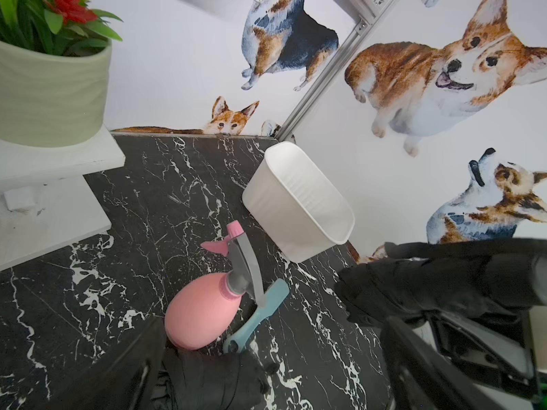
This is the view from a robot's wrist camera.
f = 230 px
The depth of the spot at (87, 66) is 170mm.
The actual distance between the spot at (182, 212) and the spot at (393, 152) is close to 563mm.
The estimated distance from the spot at (178, 384) to the spot at (93, 109) is 283mm.
As far as I can tell, the spot at (256, 230) is 527mm from the camera.
Measured from the camera, the spot at (338, 14) is 545mm away.
The direct distance between the spot at (338, 14) and the spot at (256, 230) works out to 525mm.
Weighing the spot at (178, 384) against the spot at (393, 152) for camera distance, the nearer is the spot at (178, 384).
